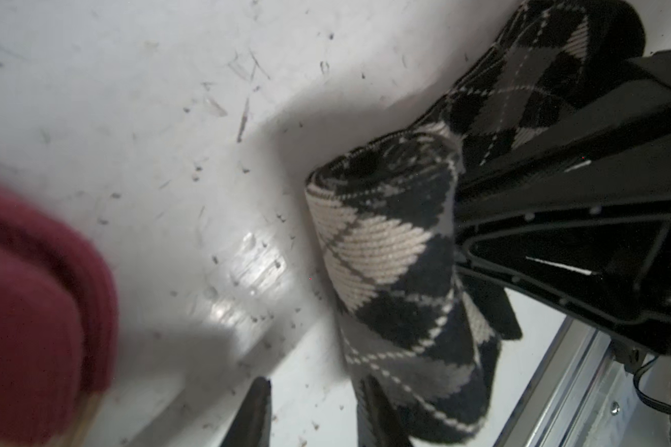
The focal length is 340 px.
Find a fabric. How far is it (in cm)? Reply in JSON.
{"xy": [425, 322], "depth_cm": 8.7}
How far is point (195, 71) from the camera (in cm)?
8.6
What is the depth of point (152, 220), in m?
0.086
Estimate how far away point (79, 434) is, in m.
0.078
